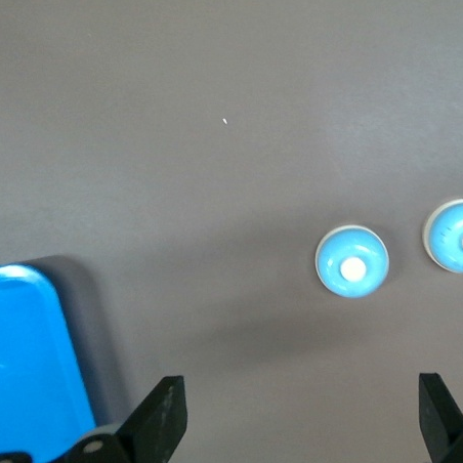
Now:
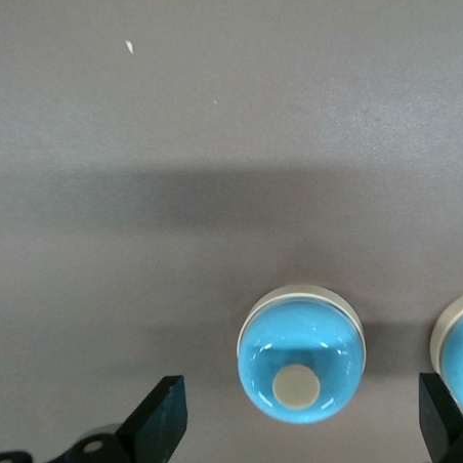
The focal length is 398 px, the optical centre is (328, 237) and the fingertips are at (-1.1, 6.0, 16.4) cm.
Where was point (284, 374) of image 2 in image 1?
[345, 264]
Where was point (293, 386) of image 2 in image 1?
[351, 269]
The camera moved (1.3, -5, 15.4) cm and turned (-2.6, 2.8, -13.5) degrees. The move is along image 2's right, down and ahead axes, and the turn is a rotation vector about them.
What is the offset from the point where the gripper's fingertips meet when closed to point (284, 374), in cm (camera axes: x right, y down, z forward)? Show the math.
In image 1: (345, 264)
Lens distortion: small
Without the rotation = (345, 264) rotated by (2.6, -2.8, 13.5) degrees = (321, 247)
Shift in y = 247 - 374 = -127 px
Pixels from centre = 247 - 237 = 10 px
Depth = (focal length * move down - pixels from centre * move ahead) / shift = (398 * (-5) - 10 * 15.4) / (-127) = (-1990 - 154) / (-127) = -2144 / (-127) = 16.9 cm
Right of the camera = (x - centre x) * depth / focal length = (284 - 328) * 16.9 / 398 = -1.9 cm
Down from the camera = (y - centre y) * depth / focal length = (374 - 237) * 16.9 / 398 = 5.8 cm
From the fingertips = (right, down, depth) - fingertips = (-1.9, 5.8, 16.9) - (-1.1, 6.0, 16.4) = (-0.8, -0.2, 0.5) cm
Between the fingers? maybe
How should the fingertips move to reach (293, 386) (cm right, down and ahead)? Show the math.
In image 1: (351, 269)
Lens distortion: small
Without the rotation = (351, 269) rotated by (2.6, -2.8, 13.5) degrees = (326, 253)
Shift in y = 253 - 386 = -133 px
Pixels from centre = 253 - 237 = 16 px
Depth = (focal length * move down - pixels from centre * move ahead) / shift = (398 * (-5) - 16 * 15.4) / (-133) = (-1990 - 246.4) / (-133) = -2236.4 / (-133) = 16.8 cm
Right of the camera = (x - centre x) * depth / focal length = (293 - 328) * 16.8 / 398 = -1.5 cm
Down from the camera = (y - centre y) * depth / focal length = (386 - 237) * 16.8 / 398 = 6.3 cm
From the fingertips = (right, down, depth) - fingertips = (-1.5, 6.3, 16.8) - (-1.1, 6.0, 16.4) = (-0.4, 0.3, 0.4) cm
Between the fingers? yes
